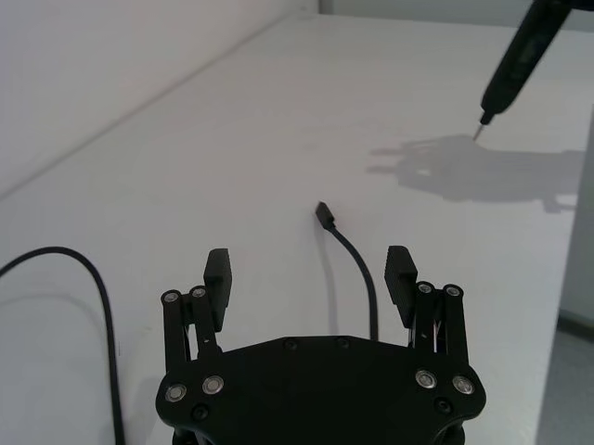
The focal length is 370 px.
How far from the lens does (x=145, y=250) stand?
0.969 ft

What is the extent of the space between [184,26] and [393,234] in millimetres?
460

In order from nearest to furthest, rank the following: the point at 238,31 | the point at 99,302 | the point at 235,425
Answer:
the point at 235,425, the point at 99,302, the point at 238,31

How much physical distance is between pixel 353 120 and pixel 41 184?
34.4 cm

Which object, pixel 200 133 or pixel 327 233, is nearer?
pixel 327 233

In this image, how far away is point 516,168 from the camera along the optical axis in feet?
1.101

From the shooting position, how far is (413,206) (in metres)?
0.311

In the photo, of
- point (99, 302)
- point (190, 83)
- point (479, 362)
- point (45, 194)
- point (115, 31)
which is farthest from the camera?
point (190, 83)

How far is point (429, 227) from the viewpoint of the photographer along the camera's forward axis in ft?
0.955

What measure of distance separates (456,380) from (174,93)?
517 mm

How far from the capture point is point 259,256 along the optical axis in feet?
0.925

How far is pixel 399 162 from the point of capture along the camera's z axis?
14.17 inches

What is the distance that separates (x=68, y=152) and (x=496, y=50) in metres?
0.606

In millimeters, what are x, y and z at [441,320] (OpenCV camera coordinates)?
(54, 36, 136)

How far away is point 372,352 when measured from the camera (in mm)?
108

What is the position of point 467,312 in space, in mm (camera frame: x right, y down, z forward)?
(110, 57, 234)

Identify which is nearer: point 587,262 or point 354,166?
point 354,166

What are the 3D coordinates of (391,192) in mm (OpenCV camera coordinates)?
(85, -28, 327)

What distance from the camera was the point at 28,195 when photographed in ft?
1.175

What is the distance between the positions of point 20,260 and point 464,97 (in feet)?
1.618

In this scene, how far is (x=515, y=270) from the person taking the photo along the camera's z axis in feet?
0.837

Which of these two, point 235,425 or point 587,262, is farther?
point 587,262

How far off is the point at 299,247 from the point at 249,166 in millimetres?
123
